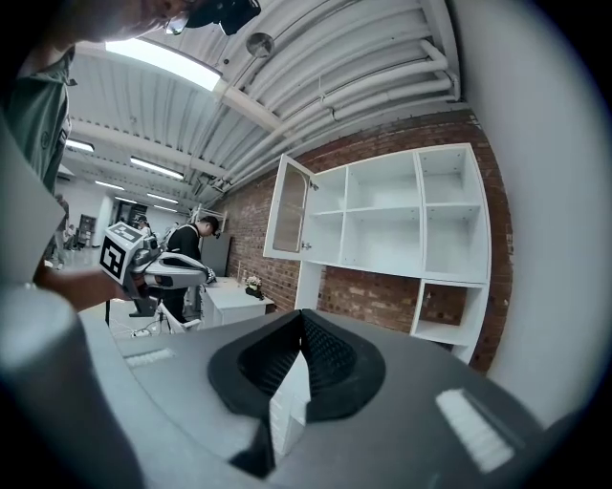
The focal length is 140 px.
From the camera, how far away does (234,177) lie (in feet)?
8.355

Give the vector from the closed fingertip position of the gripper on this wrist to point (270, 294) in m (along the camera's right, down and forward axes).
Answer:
(-0.390, 0.623, 1.563)

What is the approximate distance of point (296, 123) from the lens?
3.960 ft

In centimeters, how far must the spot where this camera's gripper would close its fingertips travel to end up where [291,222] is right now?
82.4

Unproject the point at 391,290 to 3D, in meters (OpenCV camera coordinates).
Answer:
(0.585, 0.344, 0.842)

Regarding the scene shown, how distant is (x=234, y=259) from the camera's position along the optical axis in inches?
98.69

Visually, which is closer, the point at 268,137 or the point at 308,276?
the point at 308,276

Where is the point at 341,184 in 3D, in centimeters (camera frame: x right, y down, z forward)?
(31.4, -43.9, 111.2)

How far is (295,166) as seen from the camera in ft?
3.022

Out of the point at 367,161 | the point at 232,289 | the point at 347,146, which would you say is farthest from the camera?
the point at 232,289

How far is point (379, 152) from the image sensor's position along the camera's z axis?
41.10 inches

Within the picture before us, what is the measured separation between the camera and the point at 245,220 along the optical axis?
2.482 metres

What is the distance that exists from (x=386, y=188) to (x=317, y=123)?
925 millimetres

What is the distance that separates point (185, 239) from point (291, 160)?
132.5 centimetres

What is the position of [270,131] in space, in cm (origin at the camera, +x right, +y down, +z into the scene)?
(-40.6, -133.6, 153.4)

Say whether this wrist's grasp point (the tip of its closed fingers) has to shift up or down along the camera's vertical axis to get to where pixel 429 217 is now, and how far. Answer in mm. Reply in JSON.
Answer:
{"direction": "up", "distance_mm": 172}

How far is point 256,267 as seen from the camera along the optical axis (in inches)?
77.22

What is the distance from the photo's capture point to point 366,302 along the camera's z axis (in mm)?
938

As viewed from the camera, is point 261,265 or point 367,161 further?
point 261,265

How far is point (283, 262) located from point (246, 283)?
27.71 inches

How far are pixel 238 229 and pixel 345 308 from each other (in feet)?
7.598

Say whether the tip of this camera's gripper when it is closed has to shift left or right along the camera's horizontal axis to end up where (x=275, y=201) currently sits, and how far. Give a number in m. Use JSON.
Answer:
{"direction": "left", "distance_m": 0.152}

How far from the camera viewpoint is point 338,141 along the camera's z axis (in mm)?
1364

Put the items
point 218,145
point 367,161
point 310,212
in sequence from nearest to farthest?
1. point 367,161
2. point 310,212
3. point 218,145

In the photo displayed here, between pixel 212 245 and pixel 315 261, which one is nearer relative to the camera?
pixel 315 261

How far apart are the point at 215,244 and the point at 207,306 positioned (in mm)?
1174

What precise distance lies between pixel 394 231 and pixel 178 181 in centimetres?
515.1
